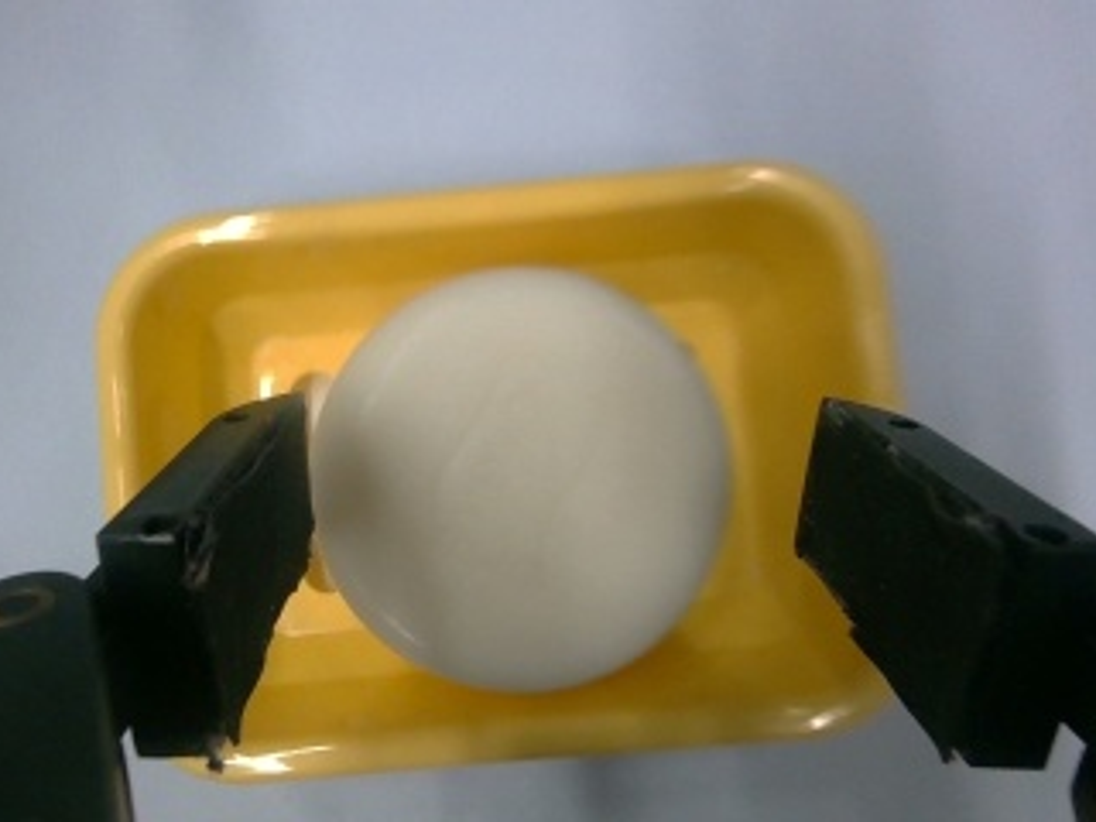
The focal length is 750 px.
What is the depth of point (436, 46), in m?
0.161
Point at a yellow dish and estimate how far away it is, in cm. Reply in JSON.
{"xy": [248, 299], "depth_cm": 14.0}
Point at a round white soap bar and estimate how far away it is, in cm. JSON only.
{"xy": [522, 460], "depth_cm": 11.0}
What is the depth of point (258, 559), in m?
0.080
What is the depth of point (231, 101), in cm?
16.2
